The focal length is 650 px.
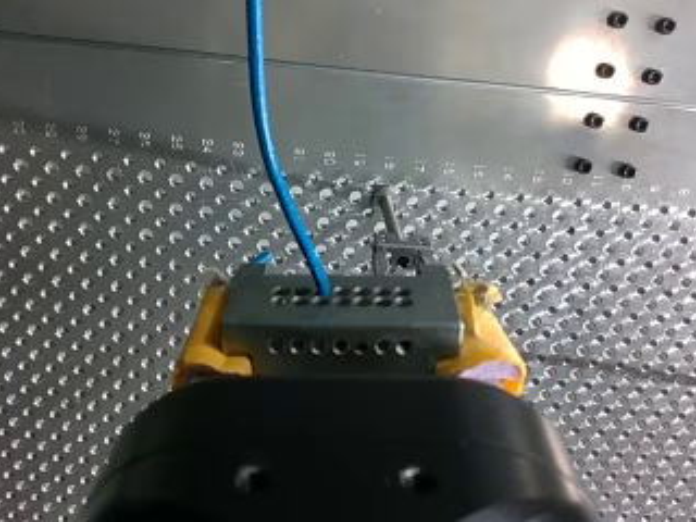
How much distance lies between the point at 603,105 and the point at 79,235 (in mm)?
375

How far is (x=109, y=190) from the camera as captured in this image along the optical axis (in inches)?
18.14

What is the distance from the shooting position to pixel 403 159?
45.5 centimetres

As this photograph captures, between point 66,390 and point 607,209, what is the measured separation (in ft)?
1.416

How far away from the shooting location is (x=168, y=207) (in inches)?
18.31

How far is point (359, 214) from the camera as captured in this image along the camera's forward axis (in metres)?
0.468

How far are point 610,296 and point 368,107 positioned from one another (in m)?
0.228

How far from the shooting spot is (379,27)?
0.427 metres

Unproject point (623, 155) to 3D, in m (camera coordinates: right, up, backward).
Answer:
(0.189, 0.072, -0.454)

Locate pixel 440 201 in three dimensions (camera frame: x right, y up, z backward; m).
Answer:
(0.066, 0.042, -0.467)

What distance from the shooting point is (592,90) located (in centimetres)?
44.0

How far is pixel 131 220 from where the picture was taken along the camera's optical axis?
1.545 ft

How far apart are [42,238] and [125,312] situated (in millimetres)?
78

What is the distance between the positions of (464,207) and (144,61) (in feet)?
0.776

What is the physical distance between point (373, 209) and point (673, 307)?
9.40 inches

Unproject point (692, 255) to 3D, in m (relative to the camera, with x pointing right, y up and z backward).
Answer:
(0.252, 0.004, -0.482)

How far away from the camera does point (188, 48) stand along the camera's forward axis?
43.0 cm

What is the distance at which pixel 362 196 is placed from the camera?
1.521 feet
